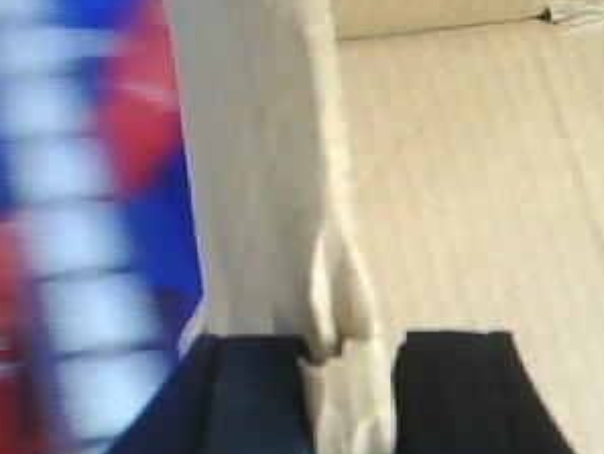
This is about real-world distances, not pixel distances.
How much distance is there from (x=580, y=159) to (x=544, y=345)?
66 millimetres

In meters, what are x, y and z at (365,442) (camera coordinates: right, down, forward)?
(0.006, 0.019, 0.094)

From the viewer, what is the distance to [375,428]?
3.73 inches

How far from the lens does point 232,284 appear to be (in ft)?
0.491

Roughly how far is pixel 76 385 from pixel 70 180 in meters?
0.079

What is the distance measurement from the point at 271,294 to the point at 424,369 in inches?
0.91

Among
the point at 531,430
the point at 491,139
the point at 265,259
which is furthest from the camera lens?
the point at 491,139

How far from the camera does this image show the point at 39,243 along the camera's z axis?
0.391m

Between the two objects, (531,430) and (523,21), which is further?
(523,21)

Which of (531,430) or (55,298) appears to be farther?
(55,298)

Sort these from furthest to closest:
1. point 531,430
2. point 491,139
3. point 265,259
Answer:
point 491,139 → point 265,259 → point 531,430

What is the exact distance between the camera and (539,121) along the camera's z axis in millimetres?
343

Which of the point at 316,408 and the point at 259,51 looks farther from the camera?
the point at 259,51

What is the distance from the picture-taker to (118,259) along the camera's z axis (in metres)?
0.389

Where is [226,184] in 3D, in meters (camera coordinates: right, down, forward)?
(-0.011, -0.006, 0.151)

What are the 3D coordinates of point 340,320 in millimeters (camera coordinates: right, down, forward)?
(4, 9, 101)

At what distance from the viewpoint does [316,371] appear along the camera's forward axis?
0.324ft

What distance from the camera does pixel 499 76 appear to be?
1.141 feet

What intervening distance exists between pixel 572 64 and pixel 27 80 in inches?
8.66

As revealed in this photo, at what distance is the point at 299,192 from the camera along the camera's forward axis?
110mm

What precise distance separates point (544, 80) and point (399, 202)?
0.074 meters

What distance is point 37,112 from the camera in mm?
418

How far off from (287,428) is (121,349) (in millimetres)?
288
